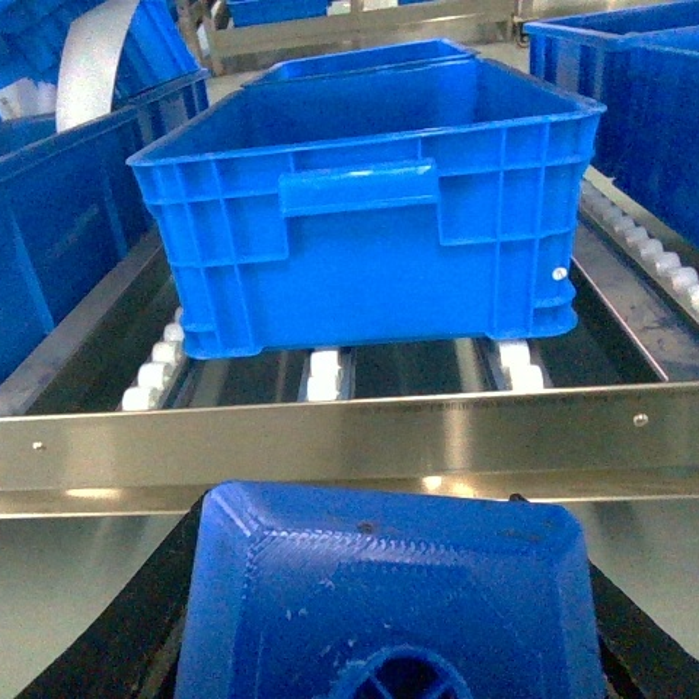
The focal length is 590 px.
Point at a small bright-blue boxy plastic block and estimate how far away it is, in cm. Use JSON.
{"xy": [385, 597], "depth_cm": 6.2}
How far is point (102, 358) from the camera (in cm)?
53.0
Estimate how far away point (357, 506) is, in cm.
6.9
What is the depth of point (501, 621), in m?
0.06
